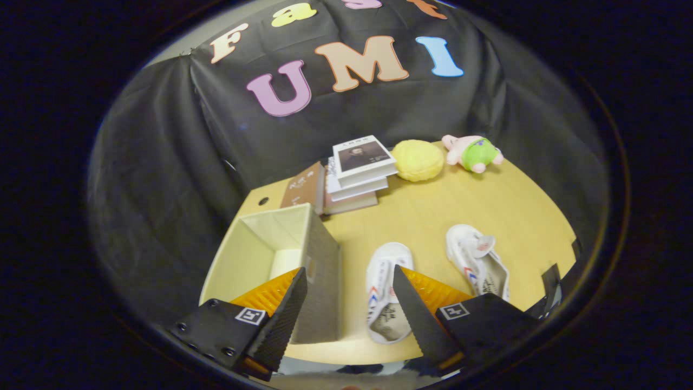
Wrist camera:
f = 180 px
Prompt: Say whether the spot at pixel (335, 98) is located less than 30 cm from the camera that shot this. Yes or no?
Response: no

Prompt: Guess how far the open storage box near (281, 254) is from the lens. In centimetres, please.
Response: Looks like 42.0 cm.

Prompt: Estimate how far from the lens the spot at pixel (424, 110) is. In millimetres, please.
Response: 703 mm.

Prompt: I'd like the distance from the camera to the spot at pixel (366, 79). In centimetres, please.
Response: Approximately 62.4 cm.

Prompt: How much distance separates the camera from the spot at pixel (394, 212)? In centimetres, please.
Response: 46.6 cm.

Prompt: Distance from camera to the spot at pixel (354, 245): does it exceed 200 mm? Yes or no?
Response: yes

